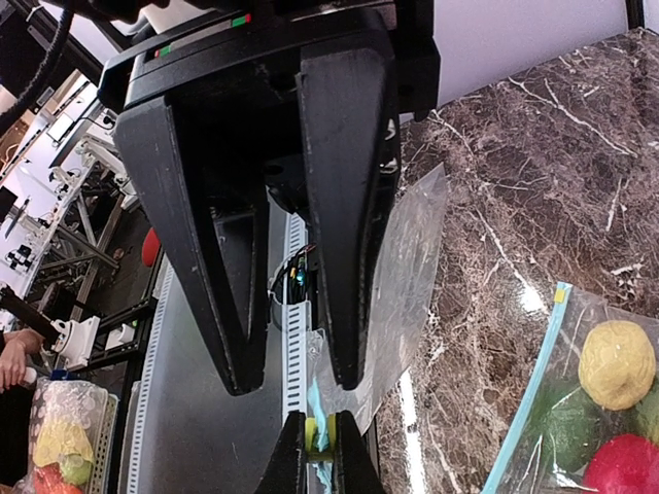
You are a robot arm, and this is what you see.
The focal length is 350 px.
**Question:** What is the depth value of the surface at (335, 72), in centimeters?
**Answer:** It's about 7cm away.

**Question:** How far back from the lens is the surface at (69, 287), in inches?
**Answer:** I'd say 110in.

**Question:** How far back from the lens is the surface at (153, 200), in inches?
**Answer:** 3in or so.

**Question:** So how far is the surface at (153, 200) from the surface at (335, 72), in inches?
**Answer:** roughly 2in

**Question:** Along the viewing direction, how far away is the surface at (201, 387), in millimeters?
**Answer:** Around 527mm.

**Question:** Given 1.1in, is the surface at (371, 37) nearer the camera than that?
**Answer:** no

